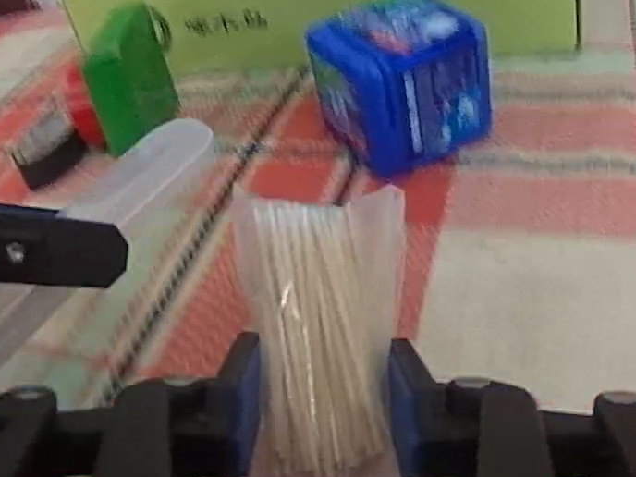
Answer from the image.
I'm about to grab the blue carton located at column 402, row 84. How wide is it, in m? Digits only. 0.072
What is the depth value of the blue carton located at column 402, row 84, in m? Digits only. 0.251
